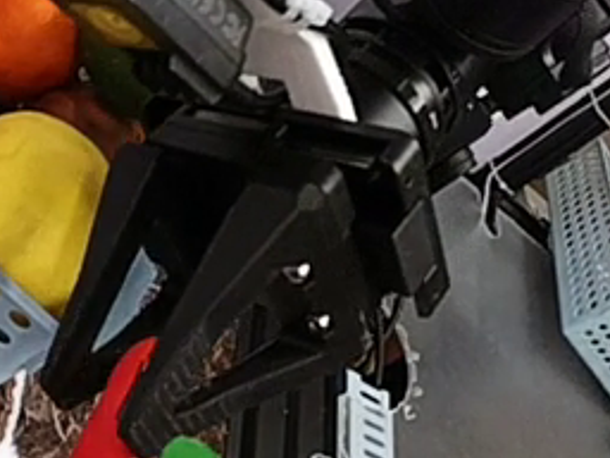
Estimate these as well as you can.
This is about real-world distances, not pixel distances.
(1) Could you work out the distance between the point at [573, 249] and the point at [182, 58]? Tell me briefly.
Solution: It's about 69.0 centimetres.
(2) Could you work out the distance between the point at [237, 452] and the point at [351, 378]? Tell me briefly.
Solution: It's about 12.2 centimetres.
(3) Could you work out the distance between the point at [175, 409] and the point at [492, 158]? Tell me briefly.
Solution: It's about 67.0 centimetres.
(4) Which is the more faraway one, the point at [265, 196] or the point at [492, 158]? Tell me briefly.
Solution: It's the point at [492, 158].
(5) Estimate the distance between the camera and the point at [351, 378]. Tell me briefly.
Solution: Approximately 51.0 centimetres.
